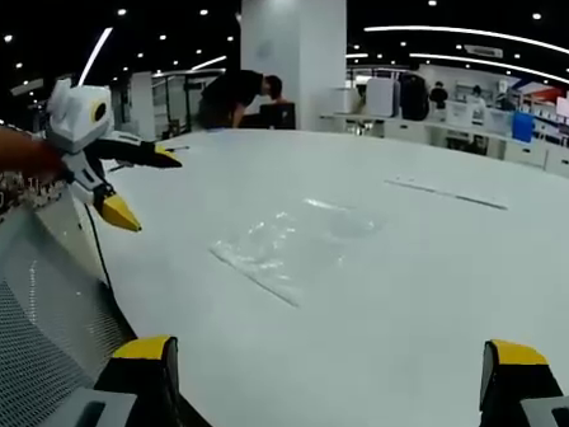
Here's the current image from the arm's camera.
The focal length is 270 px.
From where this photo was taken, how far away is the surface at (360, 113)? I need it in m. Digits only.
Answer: 2.42
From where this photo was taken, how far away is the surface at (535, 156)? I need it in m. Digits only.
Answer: 1.41
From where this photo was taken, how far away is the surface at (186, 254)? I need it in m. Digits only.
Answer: 0.36
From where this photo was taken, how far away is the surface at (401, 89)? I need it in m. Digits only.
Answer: 2.11
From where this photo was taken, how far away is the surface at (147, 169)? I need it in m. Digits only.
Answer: 0.89
